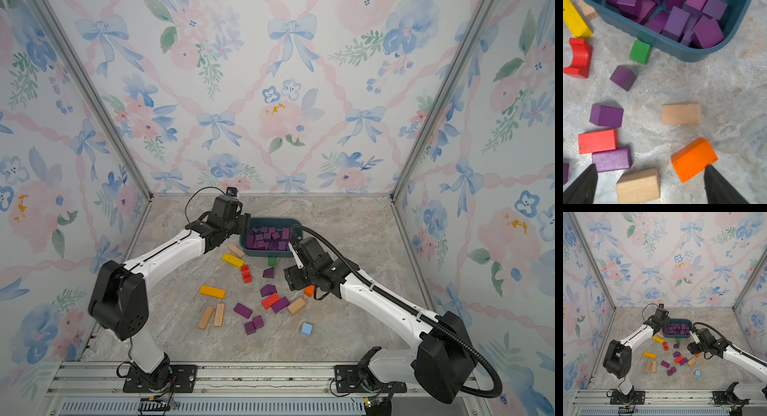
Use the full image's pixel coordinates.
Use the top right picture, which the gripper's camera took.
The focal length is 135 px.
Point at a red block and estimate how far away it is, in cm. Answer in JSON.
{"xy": [597, 141], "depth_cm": 22.1}
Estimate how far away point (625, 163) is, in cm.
21.5
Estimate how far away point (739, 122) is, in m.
0.224
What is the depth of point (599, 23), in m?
0.265
